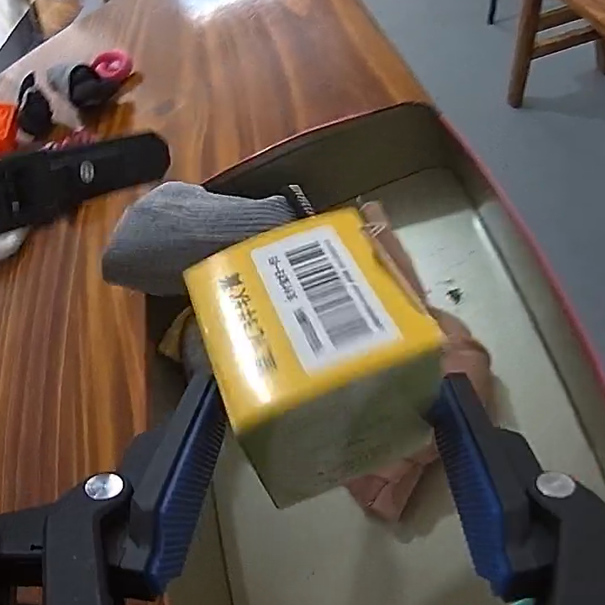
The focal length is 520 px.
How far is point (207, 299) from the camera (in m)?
0.105
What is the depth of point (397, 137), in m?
0.290
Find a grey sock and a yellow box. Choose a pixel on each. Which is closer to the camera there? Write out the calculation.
Grey sock: pixel (176, 224), depth: about 21.8 cm
Yellow box: pixel (326, 357), depth: about 9.0 cm
Depths: 9.0 < 21.8
Closer: yellow box
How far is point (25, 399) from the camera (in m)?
0.321
